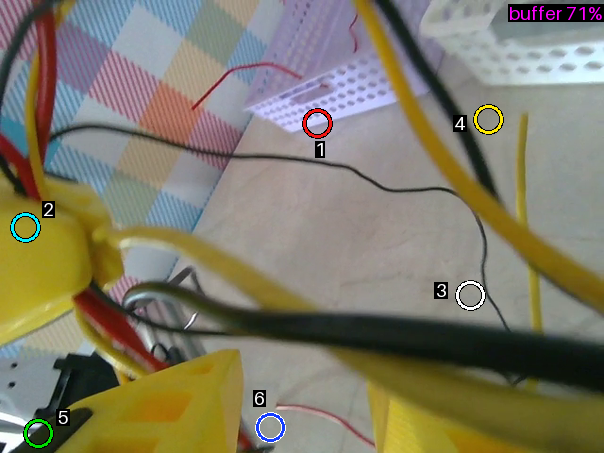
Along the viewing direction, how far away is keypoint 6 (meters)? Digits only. 0.337
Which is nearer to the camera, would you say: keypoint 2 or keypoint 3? keypoint 2
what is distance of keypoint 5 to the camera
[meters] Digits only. 0.059
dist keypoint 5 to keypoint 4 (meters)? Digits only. 0.323
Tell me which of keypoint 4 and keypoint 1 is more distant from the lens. keypoint 1
